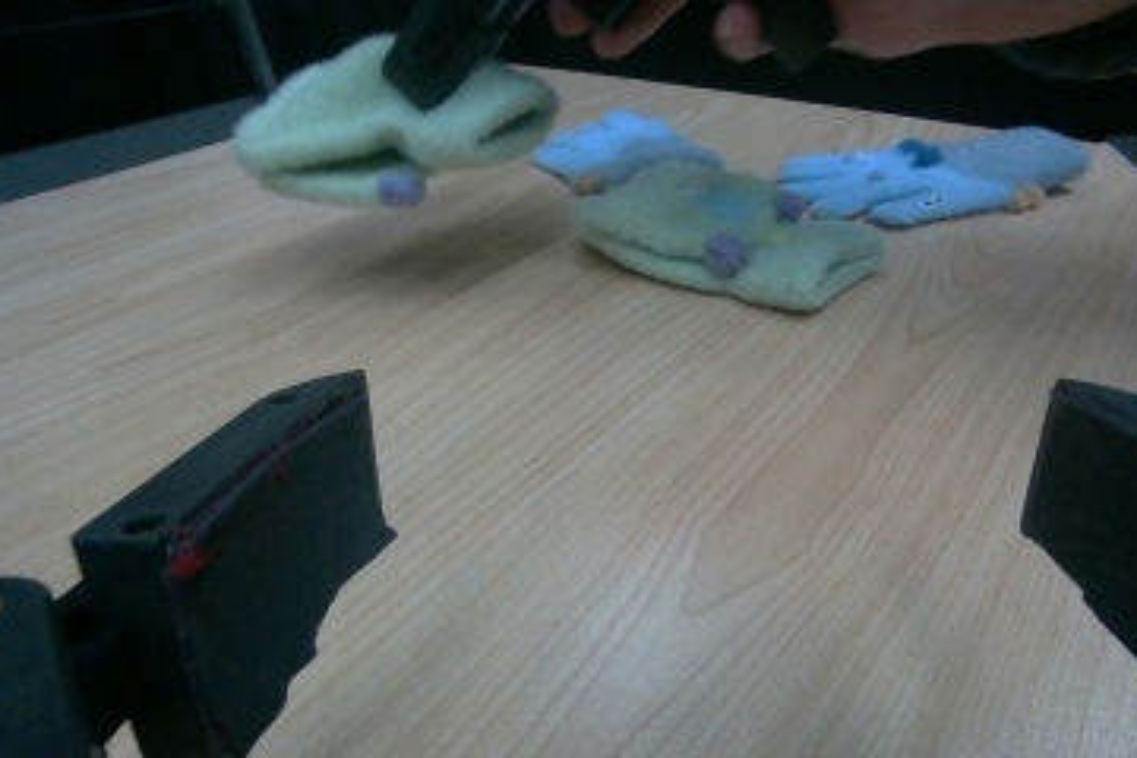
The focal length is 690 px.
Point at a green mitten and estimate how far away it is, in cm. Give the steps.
Location: (339, 143)
Edge pixels: (241, 120), (551, 120)
Size in the image = 551 - 241 = 310 px
Physical size: about 11.5 cm
Distance = focal length * physical size / size in the image = 690 * 11.5 / 310 = 25.6 cm
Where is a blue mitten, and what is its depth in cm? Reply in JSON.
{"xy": [911, 184], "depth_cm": 31.4}
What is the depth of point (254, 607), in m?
0.069
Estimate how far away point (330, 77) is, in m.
0.250
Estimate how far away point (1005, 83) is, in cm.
43.2
